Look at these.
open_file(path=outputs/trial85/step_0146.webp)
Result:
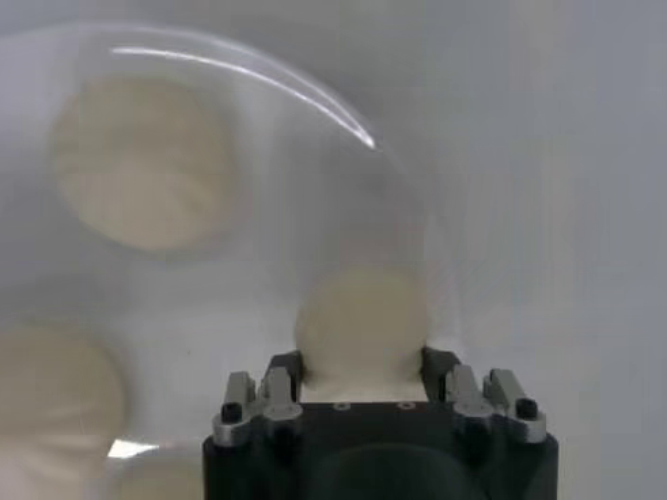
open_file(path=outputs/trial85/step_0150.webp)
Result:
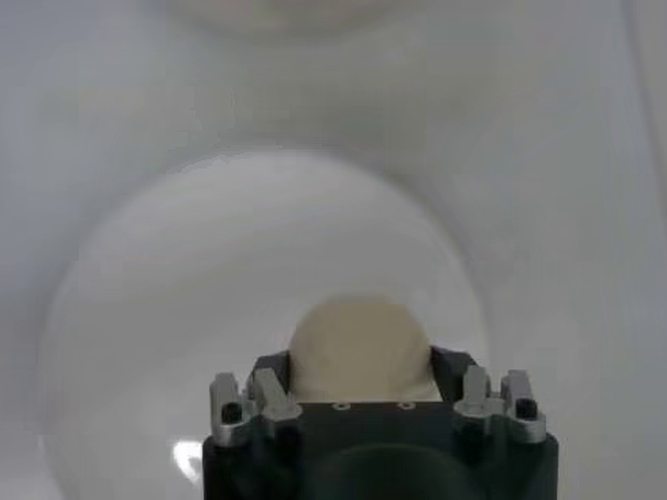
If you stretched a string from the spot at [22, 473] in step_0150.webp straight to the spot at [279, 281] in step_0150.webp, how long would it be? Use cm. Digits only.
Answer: 21.4
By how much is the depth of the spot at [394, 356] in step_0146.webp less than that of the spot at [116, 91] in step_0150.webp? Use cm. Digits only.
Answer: 11.3
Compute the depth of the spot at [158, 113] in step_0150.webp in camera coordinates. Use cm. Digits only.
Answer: 34.0
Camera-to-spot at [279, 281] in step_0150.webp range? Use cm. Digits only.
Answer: 33.6
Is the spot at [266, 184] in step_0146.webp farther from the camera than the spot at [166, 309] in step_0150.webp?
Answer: No.
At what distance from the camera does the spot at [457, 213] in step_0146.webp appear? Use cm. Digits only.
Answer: 27.4
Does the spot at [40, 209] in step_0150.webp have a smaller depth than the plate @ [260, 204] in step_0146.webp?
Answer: No.
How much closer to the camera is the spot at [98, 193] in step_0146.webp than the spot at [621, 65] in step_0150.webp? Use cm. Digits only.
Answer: 19.1
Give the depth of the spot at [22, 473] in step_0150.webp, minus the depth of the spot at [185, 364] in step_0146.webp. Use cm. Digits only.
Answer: 6.6
